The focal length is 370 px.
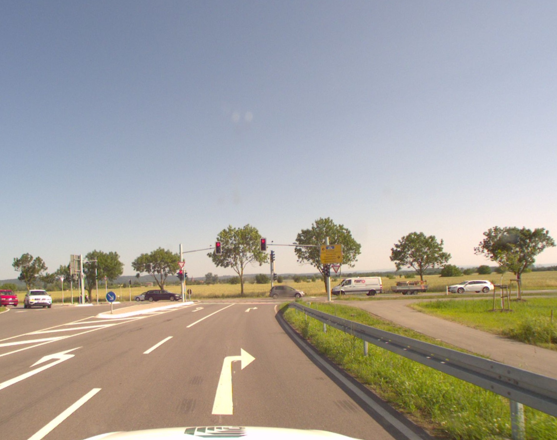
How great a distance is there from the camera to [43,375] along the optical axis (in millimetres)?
5578

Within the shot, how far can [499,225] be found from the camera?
2602 inches

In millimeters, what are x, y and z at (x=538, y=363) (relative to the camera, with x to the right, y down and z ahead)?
(8261, 4670, 13227)

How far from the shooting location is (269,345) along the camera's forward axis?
30.9 feet

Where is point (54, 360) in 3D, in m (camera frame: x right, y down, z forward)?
(-4.62, 2.81, 6.71)

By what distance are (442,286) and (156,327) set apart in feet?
196

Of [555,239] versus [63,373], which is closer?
[63,373]

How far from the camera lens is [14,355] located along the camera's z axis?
718 centimetres

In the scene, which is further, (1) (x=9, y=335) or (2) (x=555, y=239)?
(2) (x=555, y=239)

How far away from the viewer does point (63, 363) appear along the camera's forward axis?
6598 millimetres

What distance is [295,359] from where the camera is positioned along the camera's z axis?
7.63 meters

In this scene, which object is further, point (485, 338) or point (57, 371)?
point (485, 338)

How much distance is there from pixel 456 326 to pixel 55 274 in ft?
219

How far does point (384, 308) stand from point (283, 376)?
2421 centimetres

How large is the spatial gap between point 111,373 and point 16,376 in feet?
5.31

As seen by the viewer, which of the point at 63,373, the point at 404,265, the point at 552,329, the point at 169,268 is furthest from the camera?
the point at 404,265

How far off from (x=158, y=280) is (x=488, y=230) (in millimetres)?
53559

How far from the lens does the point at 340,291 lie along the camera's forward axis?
4725 centimetres

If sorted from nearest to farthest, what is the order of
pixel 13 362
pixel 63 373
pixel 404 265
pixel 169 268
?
pixel 63 373 → pixel 13 362 → pixel 169 268 → pixel 404 265

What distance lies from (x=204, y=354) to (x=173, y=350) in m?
0.97

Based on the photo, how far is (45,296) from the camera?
1120 inches

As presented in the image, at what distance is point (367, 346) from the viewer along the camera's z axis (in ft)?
25.2

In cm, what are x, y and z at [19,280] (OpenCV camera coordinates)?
(-5234, 1121, 6678)
